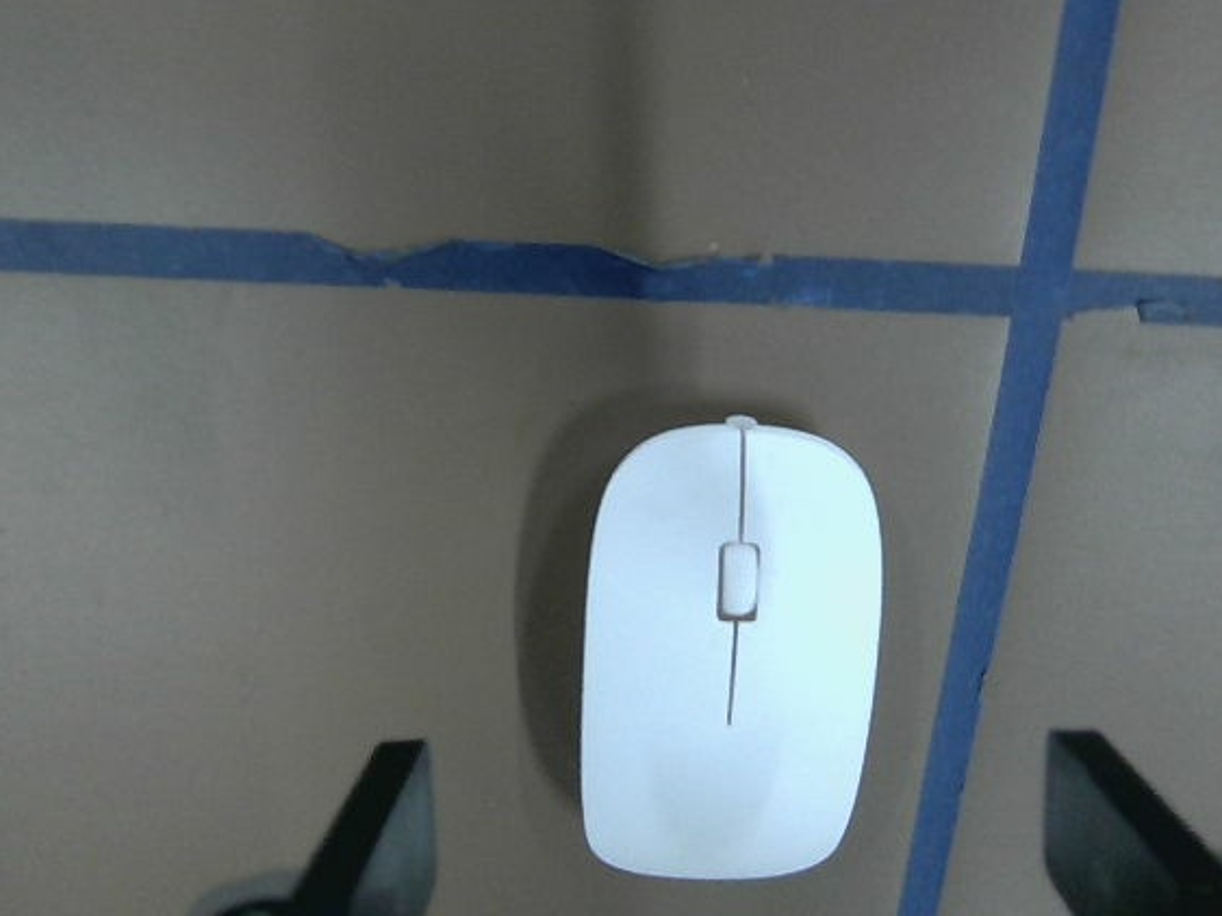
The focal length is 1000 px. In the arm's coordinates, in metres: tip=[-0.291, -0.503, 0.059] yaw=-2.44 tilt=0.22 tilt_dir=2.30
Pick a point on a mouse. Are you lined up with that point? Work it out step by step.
Mouse: pixel (736, 548)
Where the gripper would land: (721, 659)
Gap right in the image ≈ 0.002 m
Gap up in the image ≈ 0.023 m
Image right, in the arm's axes = (cos(yaw), sin(yaw)) = (cos(-2.44), sin(-2.44)) = (-0.764, -0.645)
Image up, in the arm's axes = (-sin(yaw), cos(yaw)) = (0.645, -0.764)
Move = gap right × image right + gap up × image up = 0.002 × (-0.764, -0.645) + 0.023 × (0.645, -0.764) = (0.013, -0.019) m
New position = tip + move = (-0.291, -0.503) + (0.013, -0.019) = (-0.278, -0.522) m
Distance to move = √(0.013² + (-0.019)²) = 0.023 m
Lined up (within 0.02 m)? 0.023 ≥ 0.02, so no
